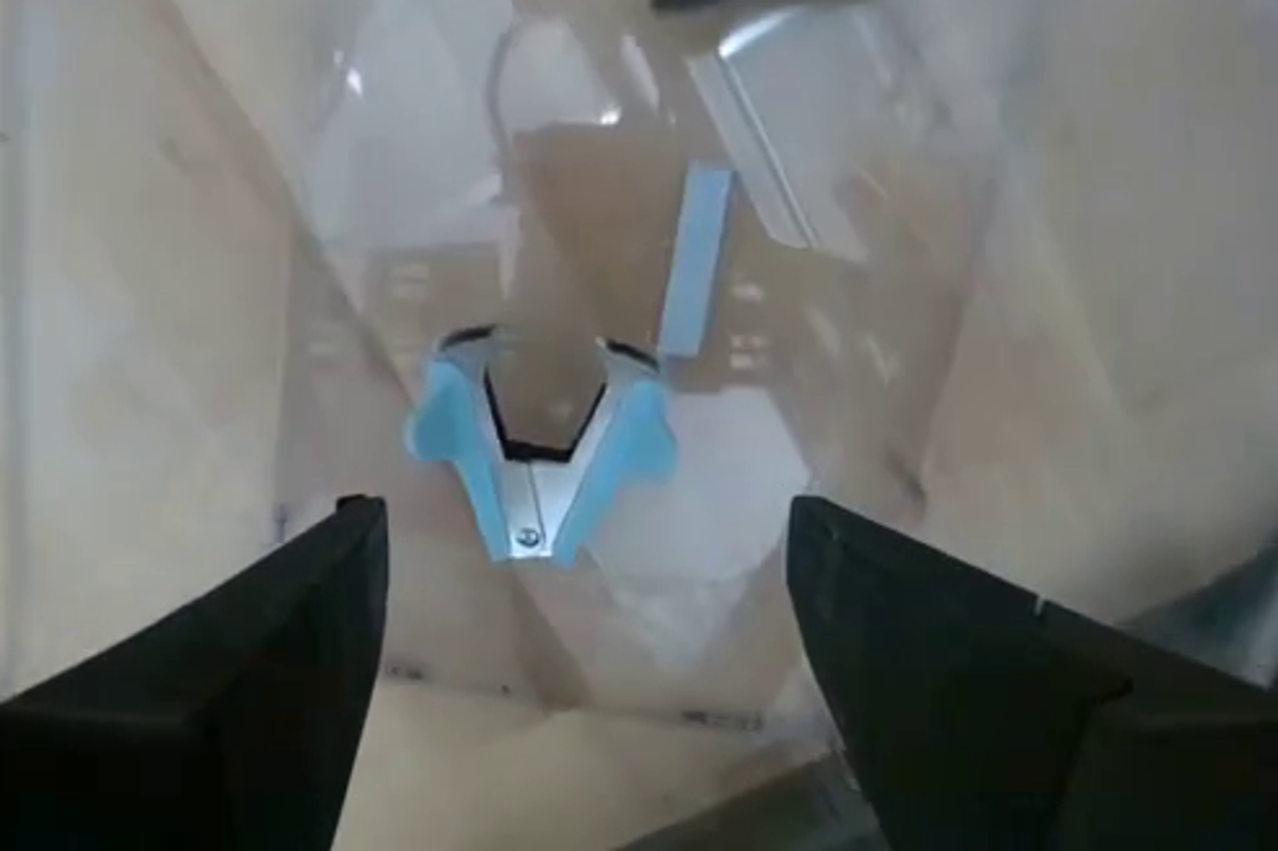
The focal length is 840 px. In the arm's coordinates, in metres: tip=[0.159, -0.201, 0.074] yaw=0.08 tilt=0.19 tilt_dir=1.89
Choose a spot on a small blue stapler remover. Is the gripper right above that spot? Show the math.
Small blue stapler remover: at (534, 459)
Where the gripper would land: (584, 442)
Offset right in the image ≈ -0.010 m
Offset up in the image ≈ -0.005 m
Image right, in the arm's axes = (cos(yaw), sin(yaw)) = (cos(0.08), sin(0.08)) = (0.997, 0.080)
Image up, in the arm's axes = (-sin(yaw), cos(yaw)) = (-0.080, 0.997)
Move = offset right × image right + offset up × image up = -0.010 × (0.997, 0.080) + (-0.005) × (-0.080, 0.997) = (-0.010, -0.006) m
New position = tip + move = (0.159, -0.201) + (-0.010, -0.006) = (0.149, -0.207) m
Distance to move = √((-0.010)² + (-0.006)²) = 0.012 m
Lined up (within 0.02 m)? 0.012 < 0.02, so yes
